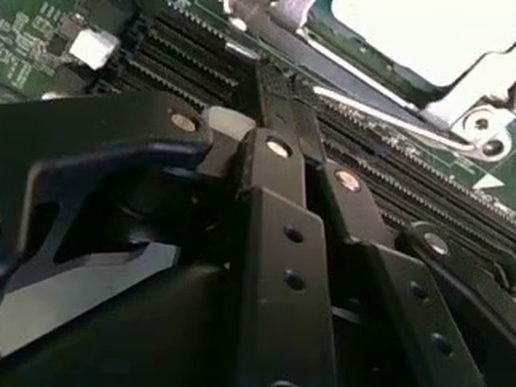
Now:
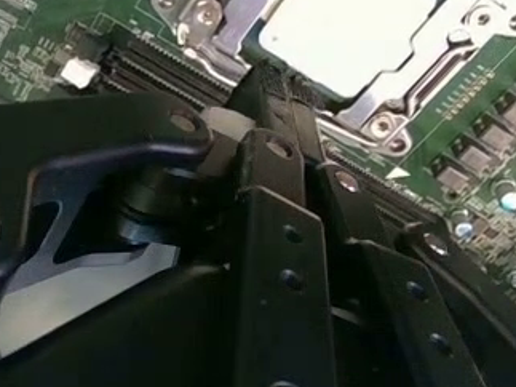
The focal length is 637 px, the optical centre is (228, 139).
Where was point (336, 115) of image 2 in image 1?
[422, 110]
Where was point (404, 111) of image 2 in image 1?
[509, 104]
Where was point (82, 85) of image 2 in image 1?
[96, 65]
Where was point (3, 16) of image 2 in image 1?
out of view
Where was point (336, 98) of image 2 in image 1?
[424, 87]
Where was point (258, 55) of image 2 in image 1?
[326, 28]
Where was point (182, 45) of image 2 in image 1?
[229, 14]
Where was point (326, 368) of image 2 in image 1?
on the gripper
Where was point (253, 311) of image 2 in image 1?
on the gripper
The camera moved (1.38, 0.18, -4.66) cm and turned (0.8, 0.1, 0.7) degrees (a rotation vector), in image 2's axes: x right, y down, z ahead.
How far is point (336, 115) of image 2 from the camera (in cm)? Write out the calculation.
Same point in image 1: (422, 110)
Lens distortion: small
With the camera's turn undone = (422, 110) rotated by (-0.8, -0.1, -0.7) degrees = (420, 117)
Disparity in x = 420 − 336 = 84 px
Pixels from centre = 420 − 228 = 192 px
Depth = (focal length × move right − pixels from centre × move ahead) ÷ disparity = (637 × 1.38 − 192 × (-4.66)) ÷ 84 = (879.06 − (-894.72)) ÷ 84 = 1773.78 ÷ 84 = 21.1 cm
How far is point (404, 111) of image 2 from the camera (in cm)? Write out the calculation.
Same point in image 1: (509, 104)
Lens distortion: small
With the camera's turn undone = (509, 104) rotated by (-0.8, -0.1, -0.7) degrees = (507, 110)
Disparity in x = 507 − 404 = 103 px
Pixels from centre = 507 − 228 = 279 px
Depth = (focal length × move right − pixels from centre × move ahead) ÷ disparity = (637 × 1.38 − 279 × (-4.66)) ÷ 103 = (879.06 − (-1300.14)) ÷ 103 = 2179.2 ÷ 103 = 21.2 cm
